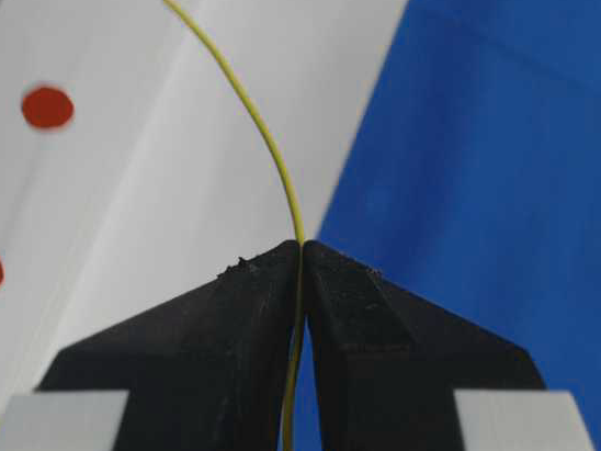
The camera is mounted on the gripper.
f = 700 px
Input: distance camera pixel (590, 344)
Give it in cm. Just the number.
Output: 33.0
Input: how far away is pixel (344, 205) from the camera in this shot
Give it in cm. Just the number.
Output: 30.0
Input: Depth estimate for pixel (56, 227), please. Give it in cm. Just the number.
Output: 23.4
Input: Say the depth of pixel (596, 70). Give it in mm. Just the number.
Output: 334
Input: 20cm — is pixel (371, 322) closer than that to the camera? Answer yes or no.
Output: Yes.
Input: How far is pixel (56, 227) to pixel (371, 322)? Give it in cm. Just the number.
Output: 16.4
